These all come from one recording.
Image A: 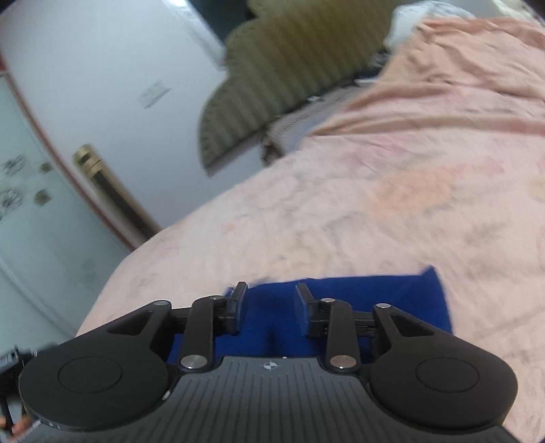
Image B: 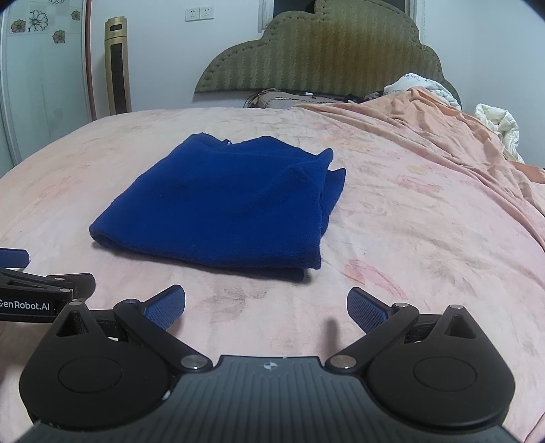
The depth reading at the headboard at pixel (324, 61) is 130 centimetres.
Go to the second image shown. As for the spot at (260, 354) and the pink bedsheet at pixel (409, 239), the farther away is the pink bedsheet at pixel (409, 239).
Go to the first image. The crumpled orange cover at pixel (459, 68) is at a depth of 31 centimetres.
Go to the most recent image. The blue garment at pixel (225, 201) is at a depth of 24 centimetres.
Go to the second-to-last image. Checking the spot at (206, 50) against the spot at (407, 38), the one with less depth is the spot at (407, 38).
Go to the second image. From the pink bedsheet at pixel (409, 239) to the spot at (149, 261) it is 25 centimetres.
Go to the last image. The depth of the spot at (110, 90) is 103 centimetres.
